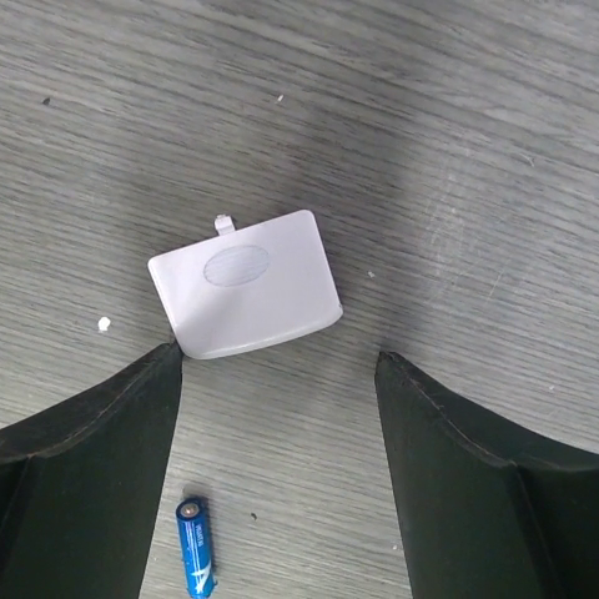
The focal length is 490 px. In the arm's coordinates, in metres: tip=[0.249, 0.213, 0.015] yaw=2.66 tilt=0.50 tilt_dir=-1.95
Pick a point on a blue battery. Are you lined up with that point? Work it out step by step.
Blue battery: pixel (191, 514)
Spot straight below the gripper: (277, 355)
Gap right in the image ≈ -0.030 m
Gap up in the image ≈ -0.062 m
Image right, in the arm's axes = (cos(yaw), sin(yaw)) = (cos(2.66), sin(2.66)) = (-0.886, 0.463)
Image up, in the arm's axes = (-sin(yaw), cos(yaw)) = (-0.463, -0.886)
Move = gap right · image right + gap up · image up = -0.030 · (-0.886, 0.463) + (-0.062) · (-0.463, -0.886) = (0.055, 0.041) m
Goal = tip + move = (0.249, 0.213) + (0.055, 0.041) = (0.304, 0.254) m
Distance to move = √(0.055² + 0.041²) = 0.069 m
Lined up (within 0.02 m)? 0.069 ≥ 0.02, so no
